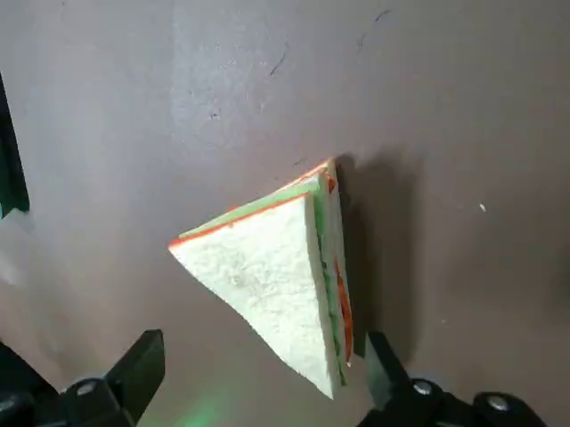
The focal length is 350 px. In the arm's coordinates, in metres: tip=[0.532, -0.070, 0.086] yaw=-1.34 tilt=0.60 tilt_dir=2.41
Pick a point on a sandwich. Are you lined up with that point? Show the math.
Sandwich: at (268, 277)
Where the gripper would land if lowered vertically: (305, 289)
Offset right in the picture ≈ -0.024 m
Offset up in the picture ≈ 0.000 m
Picture right, in the arm's axes = (cos(yaw), sin(yaw)) = (cos(-1.34), sin(-1.34)) = (0.229, -0.973)
Picture up, in the arm's axes = (-sin(yaw), cos(yaw)) = (0.973, 0.229)
Move = offset right × picture right + offset up × picture up = -0.024 × (0.229, -0.973) + 0.000 × (0.973, 0.229) = (-0.005, 0.023) m
Target = tip + move = (0.532, -0.070) + (-0.005, 0.023) = (0.527, -0.047) m
Distance to move = √((-0.005)² + 0.023²) = 0.024 m
Lined up (within 0.02 m)? 0.024 ≥ 0.02, so no
